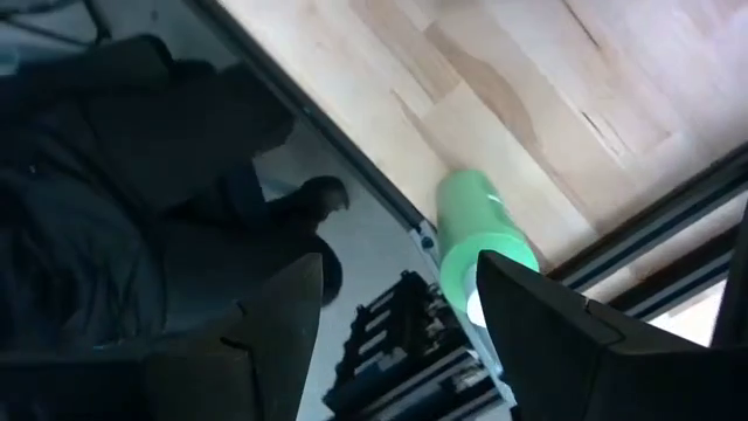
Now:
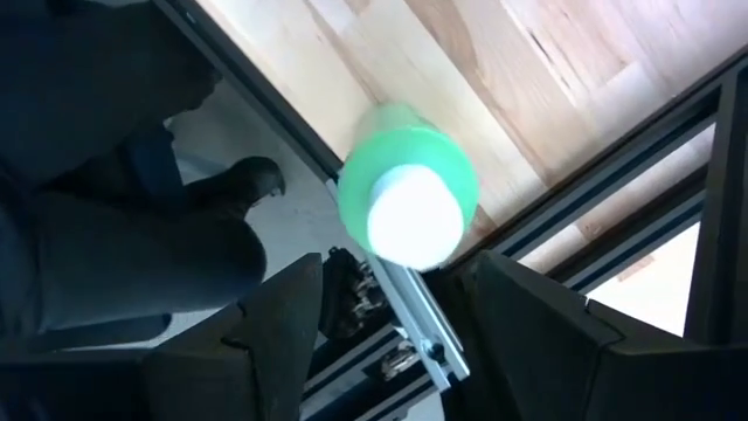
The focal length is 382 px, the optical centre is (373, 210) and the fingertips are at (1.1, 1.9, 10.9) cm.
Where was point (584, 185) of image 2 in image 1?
[636, 234]
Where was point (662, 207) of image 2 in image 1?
[711, 253]
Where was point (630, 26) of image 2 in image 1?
[673, 105]
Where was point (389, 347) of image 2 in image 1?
[462, 366]
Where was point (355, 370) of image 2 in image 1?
[432, 383]
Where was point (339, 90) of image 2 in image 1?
[421, 161]
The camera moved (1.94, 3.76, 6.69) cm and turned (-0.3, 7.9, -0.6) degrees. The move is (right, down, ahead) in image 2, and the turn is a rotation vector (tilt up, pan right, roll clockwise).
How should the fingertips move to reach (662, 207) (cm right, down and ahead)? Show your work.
Same point in image 1: (711, 253)
Lens distortion: small
Without the rotation = (711, 253) rotated by (0.3, -7.9, 0.6) degrees = (626, 250)
Parallax in y = 250 - 207 = 43 px
Pixels from centre = 250 - 210 = 40 px
Depth = (focal length × move down - pixels from centre × move ahead) / parallax = (382 × 3.76 - 40 × 6.69) / 43 = (1436.32 - 267.6) / 43 = 1168.72 / 43 = 27.2 cm
Right of the camera ≈ 20.9 cm
Down from the camera ≈ -0.2 cm
From the fingertips = (right, down, depth) - fingertips = (20.9, -0.2, 27.2) - (1.1, 1.9, 10.9) = (19.8, -2.1, 16.3) cm
Would the fingertips close on that exact spot? no
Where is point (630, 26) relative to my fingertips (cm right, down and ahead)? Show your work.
Same point in image 1: (673, 105)
Lens distortion: small
Without the rotation = (673, 105) rotated by (0.3, -7.9, 0.6) degrees = (597, 115)
Parallax in y = 115 - 26 = 89 px
Pixels from centre = 115 - 210 = -95 px
Depth = (focal length × move down - pixels from centre × move ahead) / parallax = (382 × 3.76 - (-95) × 6.69) / 89 = (1436.32 - (-635.55)) / 89 = 2071.87 / 89 = 23.3 cm
Right of the camera ≈ 15.9 cm
Down from the camera ≈ -11.4 cm
From the fingertips = (right, down, depth) - fingertips = (15.9, -11.4, 23.3) - (1.1, 1.9, 10.9) = (14.8, -13.3, 12.4) cm
Would the fingertips close on that exact spot? no
